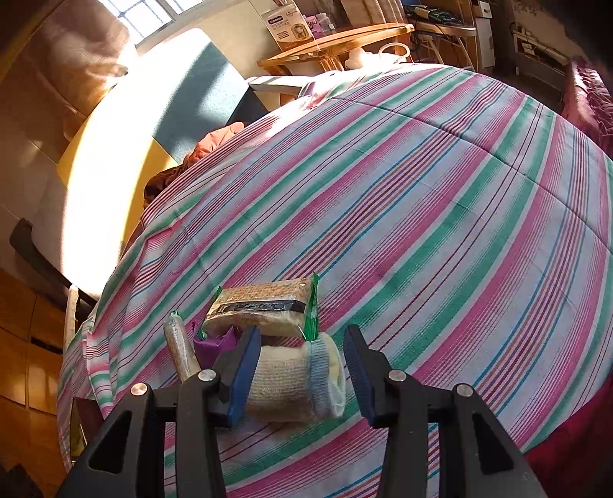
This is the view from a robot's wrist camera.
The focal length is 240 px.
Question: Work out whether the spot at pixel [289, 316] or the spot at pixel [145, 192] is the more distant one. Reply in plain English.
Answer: For the spot at pixel [289, 316] versus the spot at pixel [145, 192], the deeper object is the spot at pixel [145, 192].

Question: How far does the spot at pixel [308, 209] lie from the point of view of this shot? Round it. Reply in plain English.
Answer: Relative to the camera, the spot at pixel [308, 209] sits at a depth of 24cm.

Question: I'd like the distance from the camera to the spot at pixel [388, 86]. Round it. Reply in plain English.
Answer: From where the picture was taken, the spot at pixel [388, 86] is about 30cm away.

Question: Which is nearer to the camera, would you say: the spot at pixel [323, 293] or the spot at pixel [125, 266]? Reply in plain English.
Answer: Of the spot at pixel [125, 266] and the spot at pixel [323, 293], the one nearer the lens is the spot at pixel [323, 293].

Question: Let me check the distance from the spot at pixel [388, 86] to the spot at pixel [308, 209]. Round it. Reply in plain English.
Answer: The spot at pixel [308, 209] lies at a distance from the spot at pixel [388, 86] of about 29cm.

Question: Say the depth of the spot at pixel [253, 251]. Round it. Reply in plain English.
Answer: The spot at pixel [253, 251] sits 24cm from the camera.

